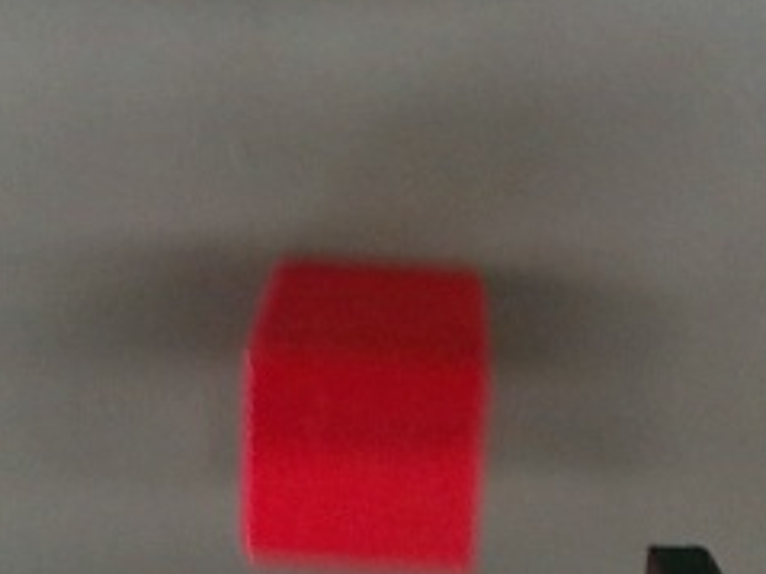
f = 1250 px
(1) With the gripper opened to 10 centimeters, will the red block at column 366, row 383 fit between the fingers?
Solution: yes
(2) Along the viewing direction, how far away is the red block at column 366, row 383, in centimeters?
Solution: 25.1 centimeters
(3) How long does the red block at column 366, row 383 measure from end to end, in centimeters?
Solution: 6.9 centimeters
